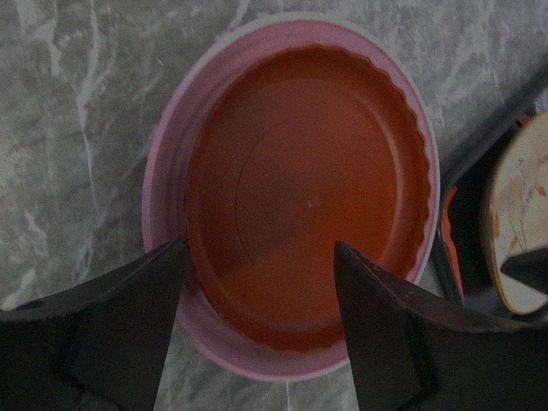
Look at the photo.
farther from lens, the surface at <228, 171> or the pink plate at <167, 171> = the surface at <228, 171>
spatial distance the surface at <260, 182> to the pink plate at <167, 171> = 5.7 cm
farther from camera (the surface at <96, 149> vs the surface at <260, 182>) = the surface at <260, 182>
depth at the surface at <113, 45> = 14.9 cm
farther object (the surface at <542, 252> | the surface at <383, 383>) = the surface at <542, 252>
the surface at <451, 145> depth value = 28.6 cm
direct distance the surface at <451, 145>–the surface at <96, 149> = 27.1 cm
